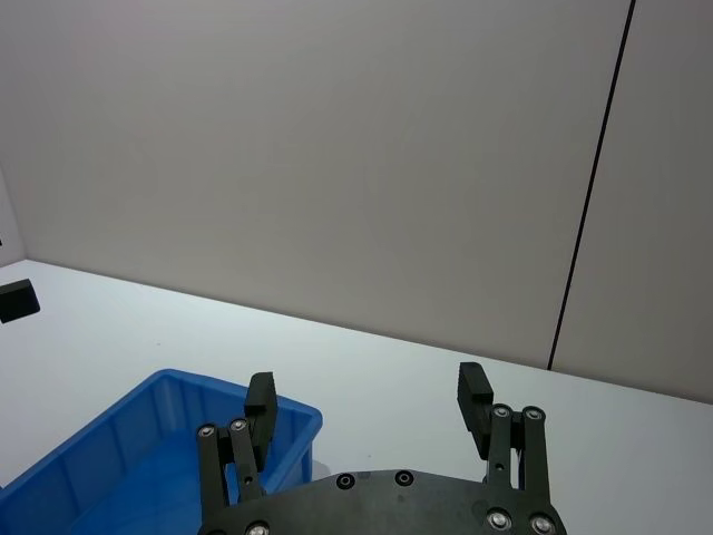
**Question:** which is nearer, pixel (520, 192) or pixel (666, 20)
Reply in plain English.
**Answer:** Between pixel (520, 192) and pixel (666, 20), the one more in the foreground is pixel (666, 20).

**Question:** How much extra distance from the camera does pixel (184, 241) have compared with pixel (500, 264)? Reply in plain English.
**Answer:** Subtracting the depth of pixel (500, 264) from that of pixel (184, 241) gives 6.3 inches.

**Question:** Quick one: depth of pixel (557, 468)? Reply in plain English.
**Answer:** The estimated depth of pixel (557, 468) from the camera is 16.1 inches.

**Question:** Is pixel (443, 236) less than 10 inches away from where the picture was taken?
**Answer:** no

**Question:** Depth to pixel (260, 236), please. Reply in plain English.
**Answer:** In camera coordinates, pixel (260, 236) has a depth of 25.1 inches.

